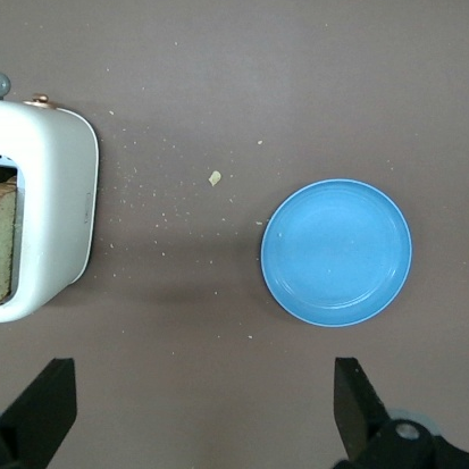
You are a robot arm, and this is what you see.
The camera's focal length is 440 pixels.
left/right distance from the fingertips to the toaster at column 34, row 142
Looks like 7.1 in to the left.
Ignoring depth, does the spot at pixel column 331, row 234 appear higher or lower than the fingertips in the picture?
In the picture, the spot at pixel column 331, row 234 appears higher than the fingertips.
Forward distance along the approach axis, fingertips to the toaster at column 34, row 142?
10.3 in or so.
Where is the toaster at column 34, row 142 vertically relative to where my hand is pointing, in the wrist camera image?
Go 3.8 in up.
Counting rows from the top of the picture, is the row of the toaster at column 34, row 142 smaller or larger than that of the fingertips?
The row number is smaller for the toaster at column 34, row 142.
